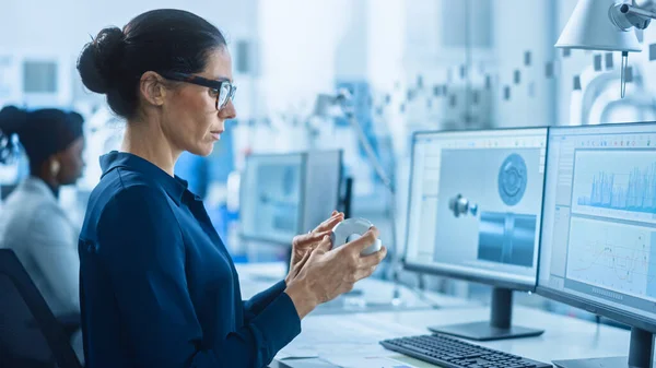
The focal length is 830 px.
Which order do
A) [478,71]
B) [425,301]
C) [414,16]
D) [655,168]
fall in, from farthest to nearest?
1. [414,16]
2. [478,71]
3. [425,301]
4. [655,168]

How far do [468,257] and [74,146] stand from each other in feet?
5.66

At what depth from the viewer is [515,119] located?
276 centimetres

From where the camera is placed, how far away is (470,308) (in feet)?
7.93

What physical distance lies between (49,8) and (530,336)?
3.69 metres

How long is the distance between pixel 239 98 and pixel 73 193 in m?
1.09

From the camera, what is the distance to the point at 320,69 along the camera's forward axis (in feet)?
15.3

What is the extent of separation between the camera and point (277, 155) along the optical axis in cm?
311

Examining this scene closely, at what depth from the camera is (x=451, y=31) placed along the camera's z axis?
3.42 meters

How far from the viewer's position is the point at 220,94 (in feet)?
4.80

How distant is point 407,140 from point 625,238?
6.56 feet

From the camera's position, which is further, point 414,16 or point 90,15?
point 90,15

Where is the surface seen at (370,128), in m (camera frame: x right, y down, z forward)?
(0.19, -0.25, 3.70)

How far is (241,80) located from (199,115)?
3579mm

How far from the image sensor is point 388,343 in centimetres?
176

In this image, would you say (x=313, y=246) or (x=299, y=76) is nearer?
(x=313, y=246)

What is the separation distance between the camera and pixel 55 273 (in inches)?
107

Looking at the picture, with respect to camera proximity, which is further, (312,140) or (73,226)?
(312,140)

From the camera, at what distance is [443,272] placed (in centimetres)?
206

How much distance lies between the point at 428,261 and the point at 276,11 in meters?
3.09

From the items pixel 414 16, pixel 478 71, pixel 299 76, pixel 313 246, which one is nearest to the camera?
pixel 313 246

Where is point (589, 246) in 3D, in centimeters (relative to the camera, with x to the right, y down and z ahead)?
(50, 12, 158)

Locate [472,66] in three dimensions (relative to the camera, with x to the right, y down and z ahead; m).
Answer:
(0.54, -0.44, 3.10)
